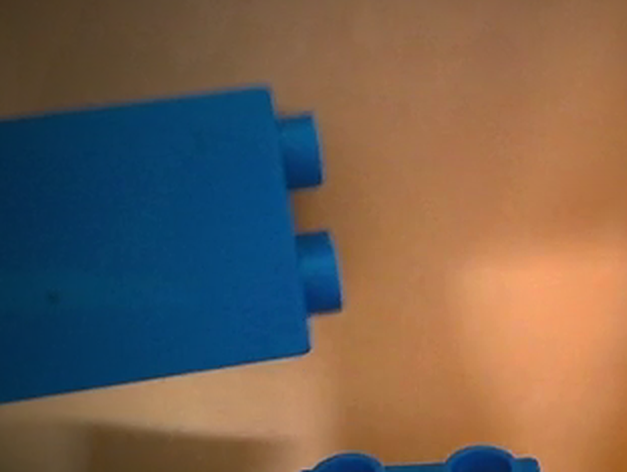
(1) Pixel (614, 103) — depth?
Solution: 0.124 metres.
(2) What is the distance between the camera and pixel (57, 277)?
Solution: 0.093 metres.
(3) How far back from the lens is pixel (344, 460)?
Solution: 0.097 metres.
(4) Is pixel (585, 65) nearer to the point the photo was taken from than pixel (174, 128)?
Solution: No.
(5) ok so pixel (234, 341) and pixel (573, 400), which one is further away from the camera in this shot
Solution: Pixel (573, 400).
